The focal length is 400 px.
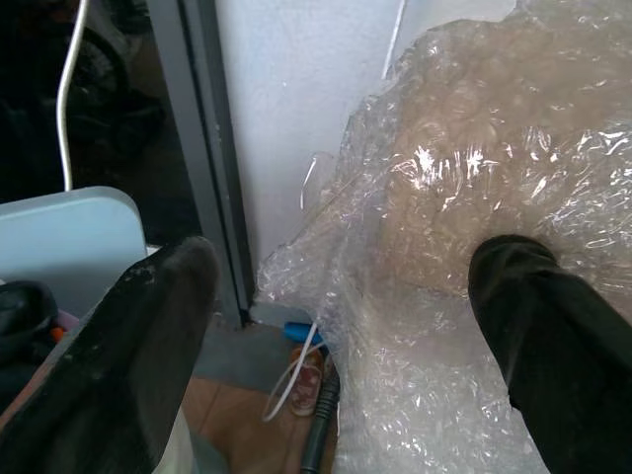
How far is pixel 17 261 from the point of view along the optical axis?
1.155ft

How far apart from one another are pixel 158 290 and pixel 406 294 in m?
0.077

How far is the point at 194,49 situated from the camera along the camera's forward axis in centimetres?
60.8

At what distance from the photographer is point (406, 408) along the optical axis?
144 millimetres

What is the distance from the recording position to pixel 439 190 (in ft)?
0.341

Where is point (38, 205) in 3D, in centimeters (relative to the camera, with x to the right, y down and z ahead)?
(-24.7, -2.8, 34.9)

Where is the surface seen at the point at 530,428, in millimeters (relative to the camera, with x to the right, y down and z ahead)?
(40, 37, 77)

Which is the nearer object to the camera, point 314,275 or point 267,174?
point 314,275

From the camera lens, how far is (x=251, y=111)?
707 millimetres

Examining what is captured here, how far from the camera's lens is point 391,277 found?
12.3 centimetres

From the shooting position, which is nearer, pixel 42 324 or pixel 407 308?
pixel 407 308

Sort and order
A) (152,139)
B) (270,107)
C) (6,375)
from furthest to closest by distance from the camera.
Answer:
(152,139) > (270,107) > (6,375)

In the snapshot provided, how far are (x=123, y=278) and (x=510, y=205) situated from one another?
3.42 inches

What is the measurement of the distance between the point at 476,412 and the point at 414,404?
0.82 inches

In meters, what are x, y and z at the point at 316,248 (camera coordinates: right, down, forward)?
(-0.001, 0.004, 0.139)

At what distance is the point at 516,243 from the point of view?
3.45 inches

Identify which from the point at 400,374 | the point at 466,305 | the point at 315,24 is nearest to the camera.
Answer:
the point at 466,305

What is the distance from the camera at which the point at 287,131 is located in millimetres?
716

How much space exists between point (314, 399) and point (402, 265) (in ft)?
2.766

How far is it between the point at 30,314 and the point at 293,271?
0.863ft

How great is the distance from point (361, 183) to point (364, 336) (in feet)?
0.188

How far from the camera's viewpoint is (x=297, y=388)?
894 mm

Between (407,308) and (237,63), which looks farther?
(237,63)
